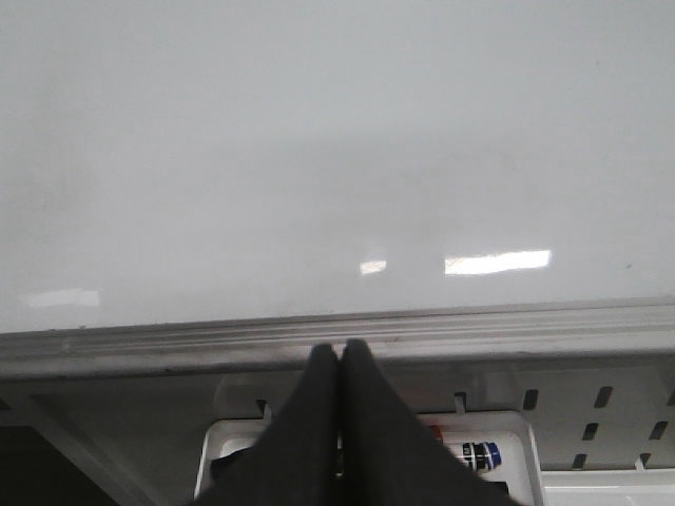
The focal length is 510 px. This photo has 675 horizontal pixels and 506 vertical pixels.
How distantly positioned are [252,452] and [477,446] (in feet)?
0.878

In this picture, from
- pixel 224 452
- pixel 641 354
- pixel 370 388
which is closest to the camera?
pixel 370 388

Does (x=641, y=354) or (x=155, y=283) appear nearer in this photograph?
(x=641, y=354)

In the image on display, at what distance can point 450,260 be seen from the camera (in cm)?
19.3

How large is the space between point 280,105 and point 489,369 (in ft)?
0.428

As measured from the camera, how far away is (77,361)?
210mm

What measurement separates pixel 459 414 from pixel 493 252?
0.526 feet

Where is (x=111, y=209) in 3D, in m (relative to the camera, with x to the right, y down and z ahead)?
(-0.093, -0.013, 0.210)

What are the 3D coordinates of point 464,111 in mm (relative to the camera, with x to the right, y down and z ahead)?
(45, -48, 191)

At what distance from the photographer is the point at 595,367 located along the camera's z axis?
0.198 meters

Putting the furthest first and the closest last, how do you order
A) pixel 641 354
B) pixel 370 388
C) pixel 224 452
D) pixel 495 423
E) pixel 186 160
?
pixel 224 452 > pixel 495 423 > pixel 186 160 > pixel 641 354 > pixel 370 388

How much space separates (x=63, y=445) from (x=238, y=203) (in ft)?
0.865

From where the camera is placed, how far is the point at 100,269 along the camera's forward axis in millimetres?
211

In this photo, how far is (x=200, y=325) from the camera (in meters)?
0.206

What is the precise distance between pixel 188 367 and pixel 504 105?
0.511 feet

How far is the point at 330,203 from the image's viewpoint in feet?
0.652

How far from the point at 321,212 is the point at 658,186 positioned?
0.396ft

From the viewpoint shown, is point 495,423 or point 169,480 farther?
point 169,480

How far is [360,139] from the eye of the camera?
7.74 inches

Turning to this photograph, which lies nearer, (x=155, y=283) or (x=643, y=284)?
(x=643, y=284)

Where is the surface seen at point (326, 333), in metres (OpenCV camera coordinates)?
(-0.006, 0.035, 0.199)

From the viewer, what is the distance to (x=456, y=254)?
0.633ft

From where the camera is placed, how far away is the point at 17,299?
21.7 centimetres
